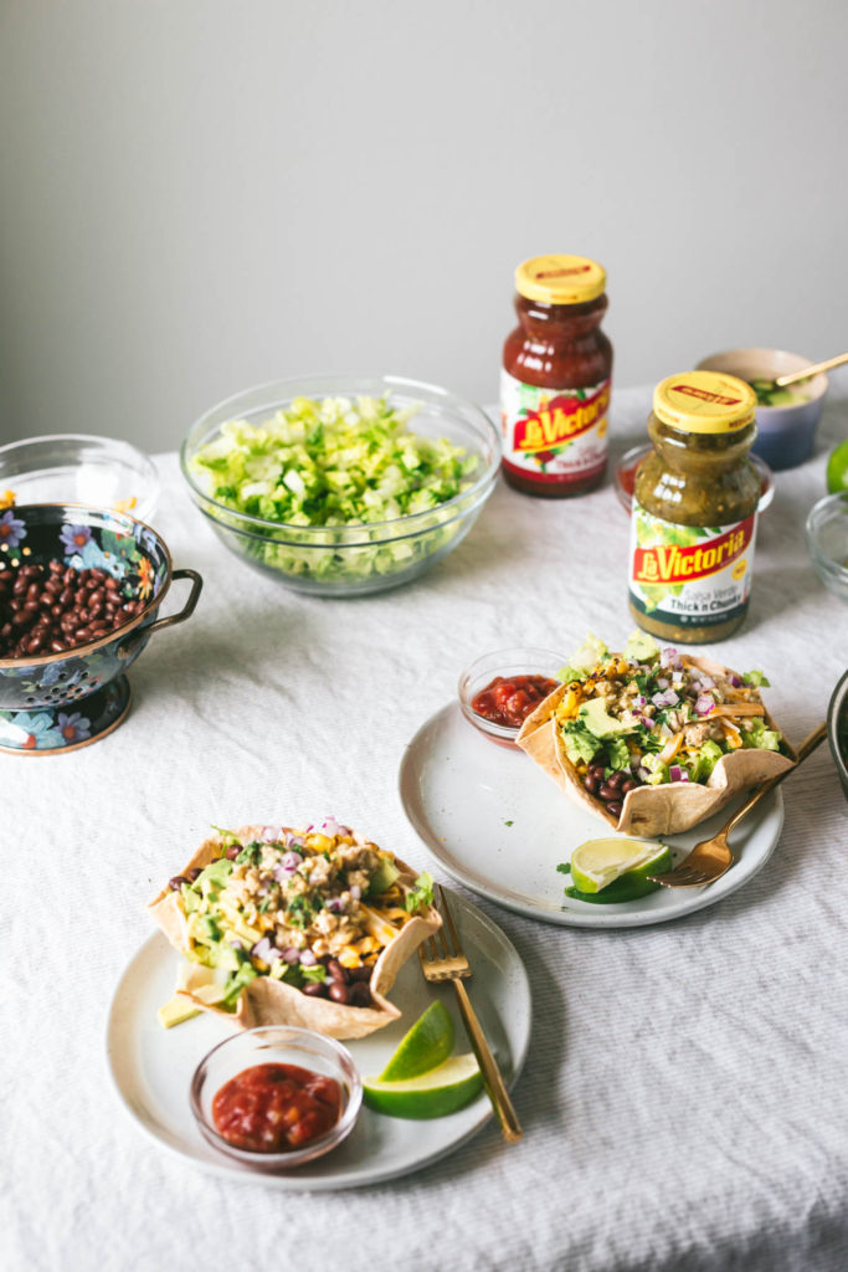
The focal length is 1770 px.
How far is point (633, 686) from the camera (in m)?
1.043
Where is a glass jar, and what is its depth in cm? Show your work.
Location: (695, 509)
Endpoints: (685, 641), (705, 372)
Apparent size = sqrt((705 - 685)^2 + (641 - 372)^2) = 270 px
True size ≈ 17.5 cm
Depth = focal length * true size / apparent size = 1770 * 17.5 / 270 = 114.7 cm
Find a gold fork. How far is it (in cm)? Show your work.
Location: (474, 1031)
Endpoints: (436, 885), (513, 1142)
Apparent size = sqrt((513 - 436)^2 + (1142 - 885)^2) = 268 px
True size ≈ 13.5 cm
Depth = focal length * true size / apparent size = 1770 * 13.5 / 268 = 89.2 cm
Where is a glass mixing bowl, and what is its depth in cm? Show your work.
Location: (349, 540)
Endpoints: (201, 511), (496, 475)
Apparent size = sqrt((496 - 201)^2 + (511 - 475)^2) = 297 px
True size ≈ 21.0 cm
Depth = focal length * true size / apparent size = 1770 * 21.0 / 297 = 125.2 cm
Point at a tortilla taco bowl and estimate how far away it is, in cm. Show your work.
Location: (294, 929)
Endpoints: (152, 916), (431, 934)
Apparent size = sqrt((431 - 152)^2 + (934 - 916)^2) = 280 px
True size ≈ 14.4 cm
Depth = focal length * true size / apparent size = 1770 * 14.4 / 280 = 91.0 cm
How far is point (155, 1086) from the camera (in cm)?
89.3
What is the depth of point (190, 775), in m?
1.105
